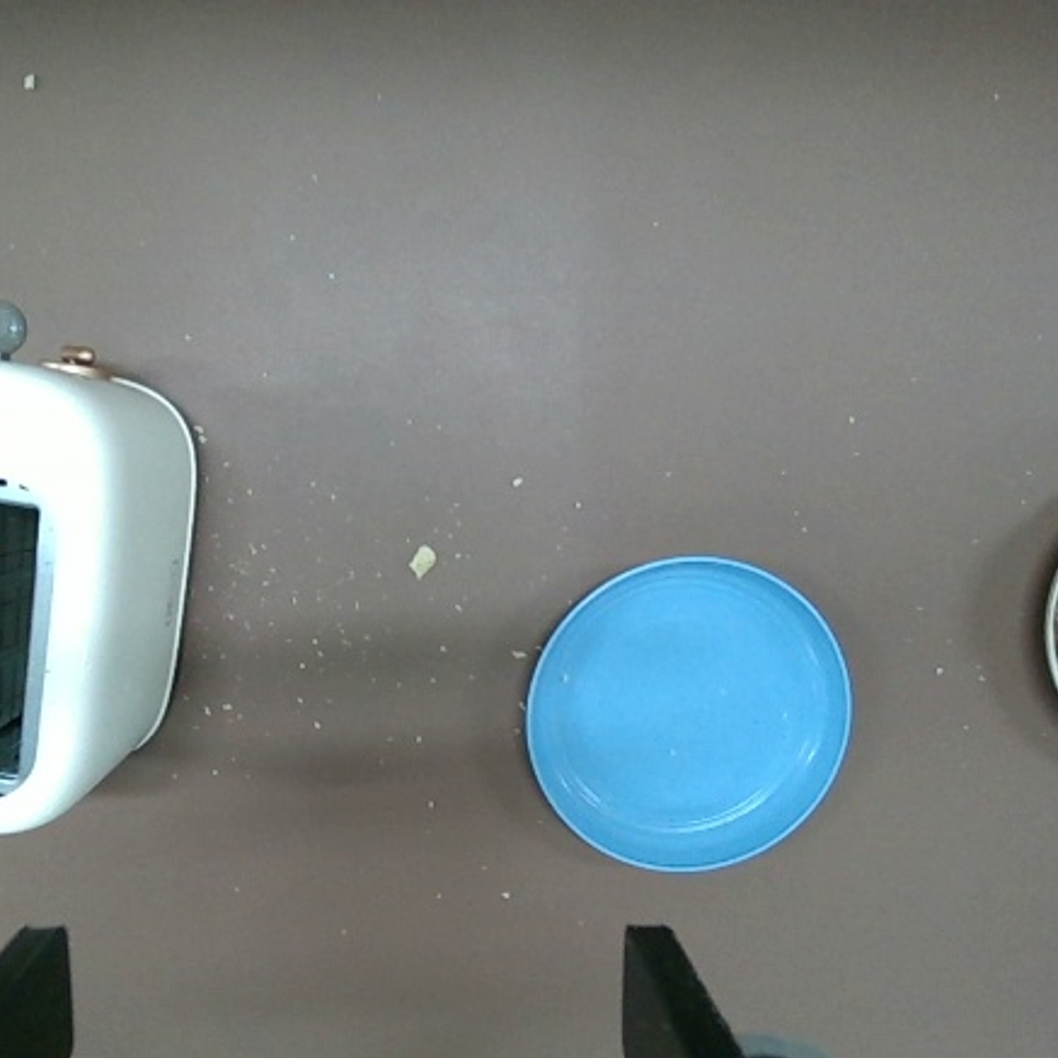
Query: Would the test x < width / 2 evaluate to true for the blue plate at [688, 708]?
Result: No
Query: If every pixel's y were replaced by height minus y, which side would the blue plate at [688, 708] land on, left or right?
Result: Right
Query: Moving the toaster away from the photo's centre by pushing: which side is the pusher on, left or right?
Result: Right
